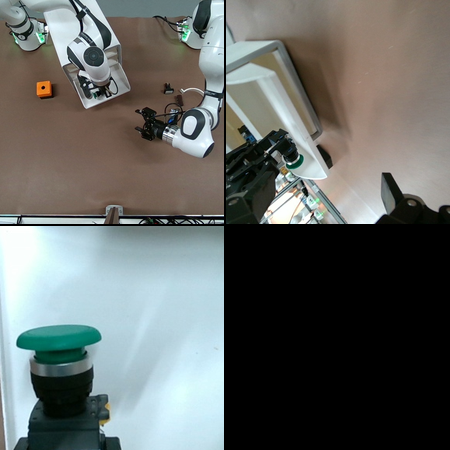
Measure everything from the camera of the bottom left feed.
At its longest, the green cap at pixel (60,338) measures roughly 3.5 centimeters.
